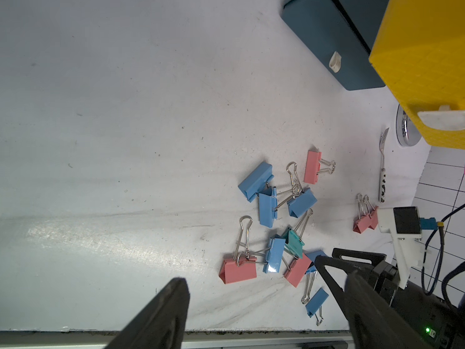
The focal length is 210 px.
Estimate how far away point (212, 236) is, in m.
0.272
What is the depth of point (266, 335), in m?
0.365
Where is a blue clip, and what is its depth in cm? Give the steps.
Location: (253, 184)
Edges: (244, 194), (272, 166)
Span in the image = √((272 - 244)² + (194 - 166)²) = 40 px
Real span ≈ 5.3 cm
Depth = focal length × real span / span in the image = 210 × 5.3 / 40 = 27.8 cm
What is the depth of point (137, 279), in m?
0.225
